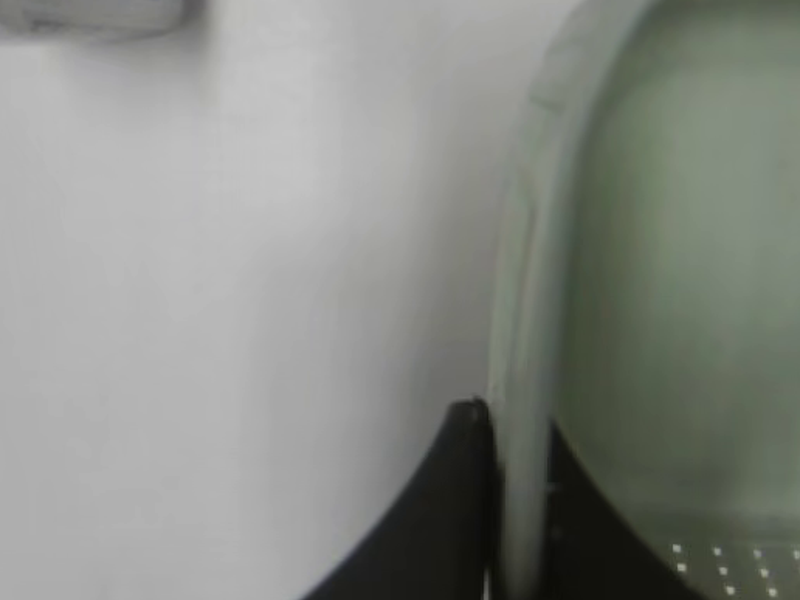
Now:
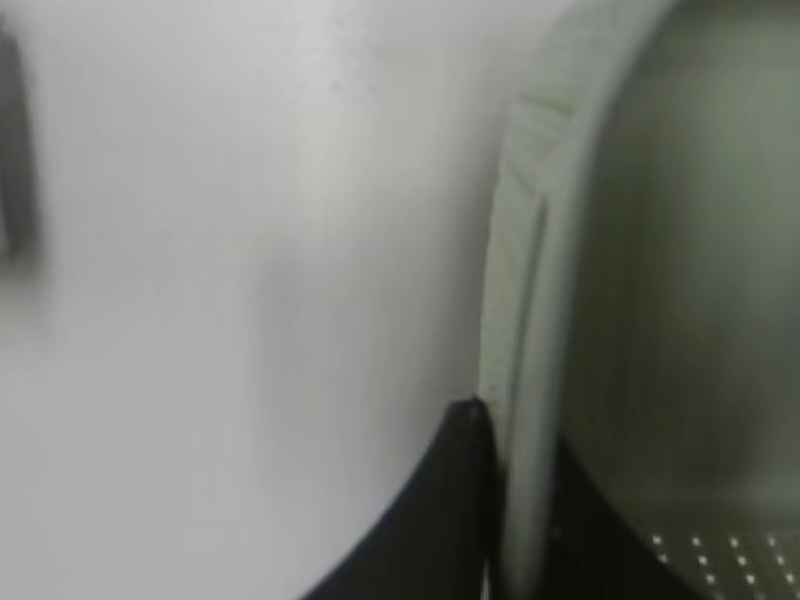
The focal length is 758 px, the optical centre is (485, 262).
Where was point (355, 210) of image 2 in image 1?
[517, 4]
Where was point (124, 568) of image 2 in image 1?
[280, 347]
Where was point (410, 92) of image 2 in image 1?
out of view
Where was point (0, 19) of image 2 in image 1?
out of view
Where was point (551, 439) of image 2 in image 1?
on the gripper
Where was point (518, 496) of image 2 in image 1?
on the gripper
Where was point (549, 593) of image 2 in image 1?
on the gripper
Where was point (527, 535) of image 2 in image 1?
on the gripper
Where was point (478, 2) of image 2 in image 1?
out of view
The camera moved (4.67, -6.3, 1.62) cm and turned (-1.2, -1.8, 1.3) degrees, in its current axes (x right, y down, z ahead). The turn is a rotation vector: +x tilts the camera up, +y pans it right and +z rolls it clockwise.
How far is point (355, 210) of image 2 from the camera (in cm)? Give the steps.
Same point in image 1: (517, 4)
Lens distortion: small
Corrected for the turn = (517, 4) rotated by (1.2, 1.8, -1.3) degrees = (535, -15)
Disparity in y = -15 − 210 = -225 px
Pixels from centre = -15 − 262 = -277 px
Depth = (focal length × move down − pixels from centre × move ahead) / disparity = (758 × (-6.3) − (-277) × 1.62) / (-225) = (-4775.4 − (-448.74)) / (-225) = -4326.66 / (-225) = 19.2 cm
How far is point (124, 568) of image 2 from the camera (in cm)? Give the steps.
Same point in image 1: (280, 347)
Lens distortion: small
Corrected for the turn = (280, 347) rotated by (1.2, 1.8, -1.3) degrees = (308, 335)
Disparity in y = 335 − 568 = -233 px
Pixels from centre = 335 − 262 = 73 px
Depth = (focal length × move down − pixels from centre × move ahead) / disparity = (758 × (-6.3) − 73 × 1.62) / (-233) = (-4775.4 − 118.26) / (-233) = -4893.66 / (-233) = 21.0 cm
